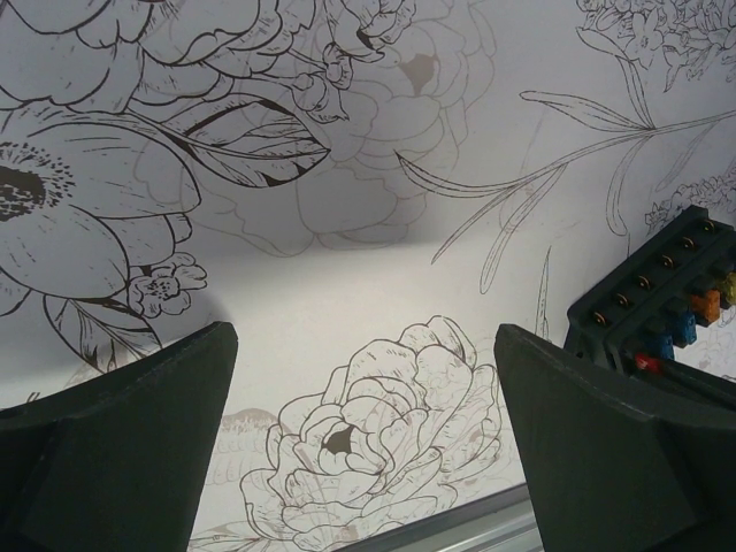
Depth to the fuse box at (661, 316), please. about 0.22 metres
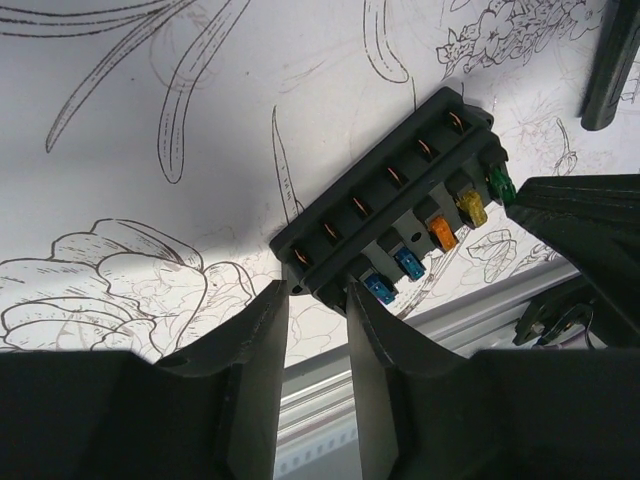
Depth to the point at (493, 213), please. about 0.23 metres
